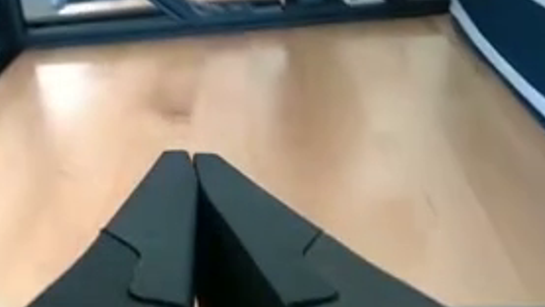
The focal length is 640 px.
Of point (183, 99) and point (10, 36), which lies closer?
point (183, 99)

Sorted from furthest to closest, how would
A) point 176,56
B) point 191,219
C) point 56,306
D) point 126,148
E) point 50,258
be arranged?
point 176,56 > point 126,148 > point 50,258 > point 191,219 > point 56,306

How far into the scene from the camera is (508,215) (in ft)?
1.382

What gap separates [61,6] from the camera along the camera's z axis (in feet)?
2.719

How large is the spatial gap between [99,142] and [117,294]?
48.7 cm

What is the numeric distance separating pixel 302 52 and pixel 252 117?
15.2 cm

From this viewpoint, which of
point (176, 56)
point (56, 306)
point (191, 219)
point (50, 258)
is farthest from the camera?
point (176, 56)

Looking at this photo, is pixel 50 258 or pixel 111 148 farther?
pixel 111 148

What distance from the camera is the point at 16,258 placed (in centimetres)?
39.5

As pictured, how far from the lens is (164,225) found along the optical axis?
79mm

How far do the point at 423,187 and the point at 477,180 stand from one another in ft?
0.112

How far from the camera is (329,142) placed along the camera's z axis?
0.508 meters

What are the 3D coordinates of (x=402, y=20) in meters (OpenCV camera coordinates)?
(0.137, -0.146, 0.733)

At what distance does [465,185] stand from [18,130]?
37.2 cm

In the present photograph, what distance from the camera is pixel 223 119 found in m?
0.556

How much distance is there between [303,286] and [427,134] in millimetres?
455

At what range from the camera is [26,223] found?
1.415 feet

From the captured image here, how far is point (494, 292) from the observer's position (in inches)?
14.34

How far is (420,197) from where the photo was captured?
0.440 metres

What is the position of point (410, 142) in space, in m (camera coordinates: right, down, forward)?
(0.097, -0.009, 0.502)

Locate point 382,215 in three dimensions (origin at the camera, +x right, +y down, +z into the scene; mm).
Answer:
(64, 37, 424)

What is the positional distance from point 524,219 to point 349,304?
0.377 metres

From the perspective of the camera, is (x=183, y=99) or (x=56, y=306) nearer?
(x=56, y=306)
